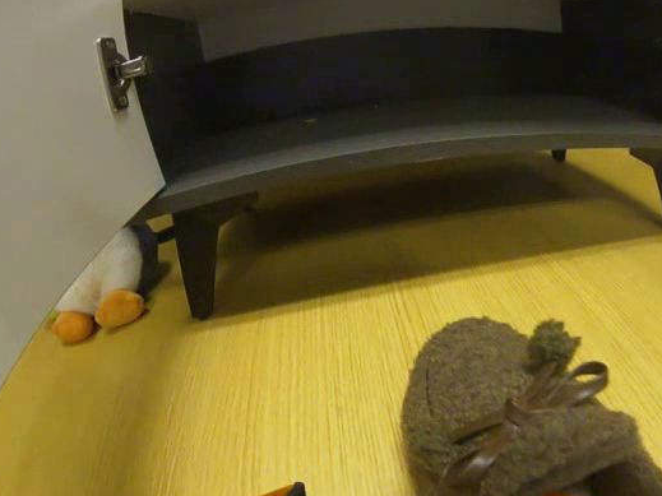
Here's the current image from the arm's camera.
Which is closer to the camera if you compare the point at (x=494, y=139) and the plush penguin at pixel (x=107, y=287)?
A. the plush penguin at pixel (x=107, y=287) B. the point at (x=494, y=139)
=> B
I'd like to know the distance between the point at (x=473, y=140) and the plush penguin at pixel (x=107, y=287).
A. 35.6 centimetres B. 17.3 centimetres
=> A
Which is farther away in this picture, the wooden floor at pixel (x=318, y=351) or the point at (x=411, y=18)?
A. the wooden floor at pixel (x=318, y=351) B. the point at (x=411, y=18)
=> B
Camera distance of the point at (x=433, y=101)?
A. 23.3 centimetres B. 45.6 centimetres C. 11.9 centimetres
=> B
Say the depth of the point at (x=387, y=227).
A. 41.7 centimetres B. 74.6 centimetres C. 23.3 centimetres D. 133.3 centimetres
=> A
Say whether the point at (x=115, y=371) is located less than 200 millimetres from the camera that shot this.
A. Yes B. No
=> B
